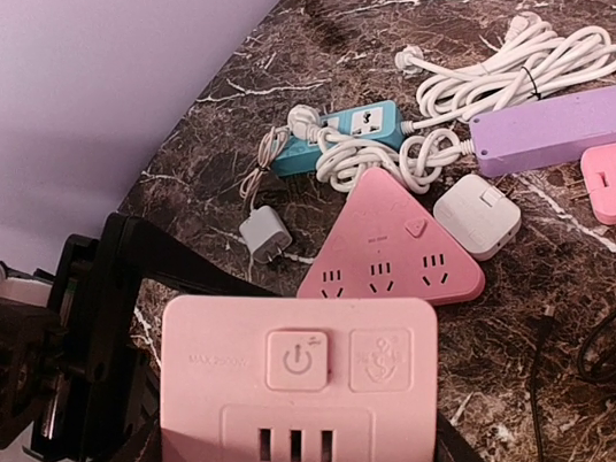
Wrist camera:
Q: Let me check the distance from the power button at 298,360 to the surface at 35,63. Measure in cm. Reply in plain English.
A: A string stretched from the power button at 298,360 to the surface at 35,63 would measure 65.8 centimetres.
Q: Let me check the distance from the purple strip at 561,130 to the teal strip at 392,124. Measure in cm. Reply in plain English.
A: A string stretched from the purple strip at 561,130 to the teal strip at 392,124 would measure 15.7 centimetres.
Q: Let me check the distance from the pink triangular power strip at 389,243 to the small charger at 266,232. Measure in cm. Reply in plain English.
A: A string stretched from the pink triangular power strip at 389,243 to the small charger at 266,232 would measure 13.6 centimetres.
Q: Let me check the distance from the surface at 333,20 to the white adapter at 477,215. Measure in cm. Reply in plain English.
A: A string stretched from the surface at 333,20 to the white adapter at 477,215 would measure 43.2 centimetres.
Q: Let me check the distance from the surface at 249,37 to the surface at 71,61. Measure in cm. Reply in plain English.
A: A string stretched from the surface at 249,37 to the surface at 71,61 would measure 33.2 centimetres.
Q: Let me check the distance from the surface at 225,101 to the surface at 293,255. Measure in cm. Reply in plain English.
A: A string stretched from the surface at 225,101 to the surface at 293,255 would measure 33.8 centimetres.
